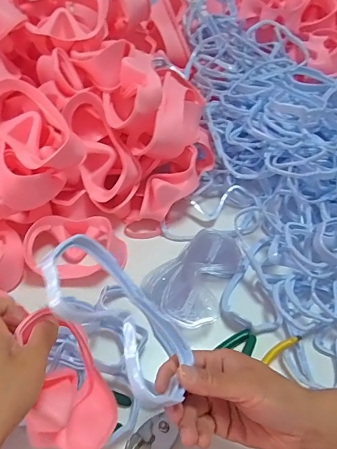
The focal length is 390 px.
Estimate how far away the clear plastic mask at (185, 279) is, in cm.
50.5
